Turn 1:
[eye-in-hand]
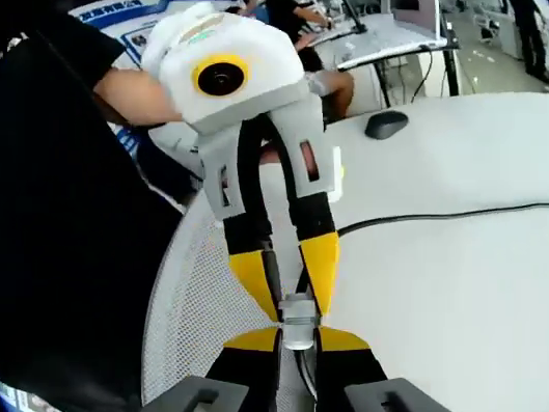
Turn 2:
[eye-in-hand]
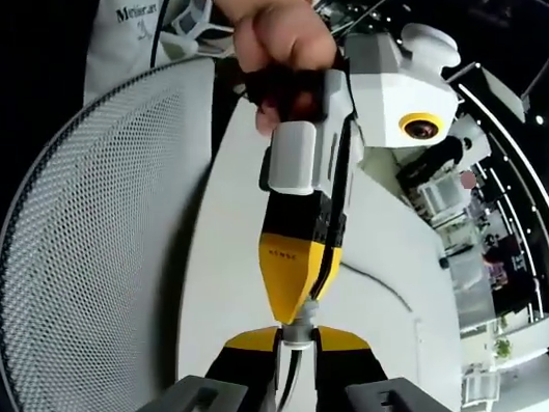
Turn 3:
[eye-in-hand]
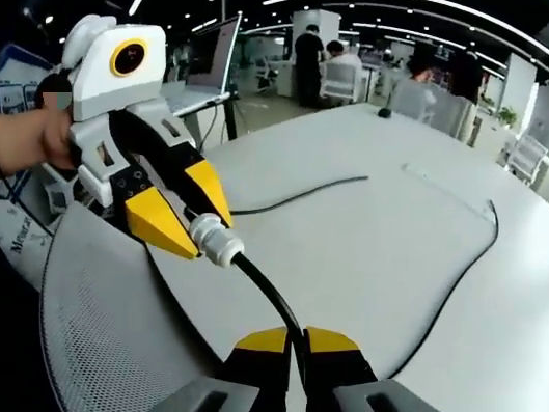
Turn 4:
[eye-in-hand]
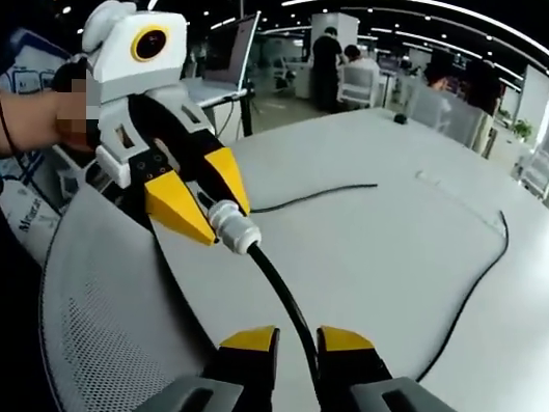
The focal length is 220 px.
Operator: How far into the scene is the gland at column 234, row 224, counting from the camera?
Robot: That's 11.0 centimeters.
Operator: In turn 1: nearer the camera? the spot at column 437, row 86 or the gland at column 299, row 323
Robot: The gland at column 299, row 323 is closer.
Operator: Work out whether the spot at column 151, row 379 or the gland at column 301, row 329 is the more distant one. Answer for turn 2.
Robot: That would be the spot at column 151, row 379.
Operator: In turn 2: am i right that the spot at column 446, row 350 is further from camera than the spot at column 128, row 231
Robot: Yes
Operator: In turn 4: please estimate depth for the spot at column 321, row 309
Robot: I'd estimate 24.7 centimeters.
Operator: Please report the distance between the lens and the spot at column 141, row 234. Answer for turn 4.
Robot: Somewhere near 32.8 centimeters.
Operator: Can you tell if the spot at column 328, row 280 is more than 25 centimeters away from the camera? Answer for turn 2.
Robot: No
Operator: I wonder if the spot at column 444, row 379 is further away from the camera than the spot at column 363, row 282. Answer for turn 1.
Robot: No
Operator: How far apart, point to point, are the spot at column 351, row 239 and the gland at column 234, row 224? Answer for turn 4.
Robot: I'd say 26.8 centimeters.
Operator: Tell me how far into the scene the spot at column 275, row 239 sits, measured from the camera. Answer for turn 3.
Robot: 34.5 centimeters, roughly.
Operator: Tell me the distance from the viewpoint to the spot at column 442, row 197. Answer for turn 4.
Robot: Looks like 41.4 centimeters.
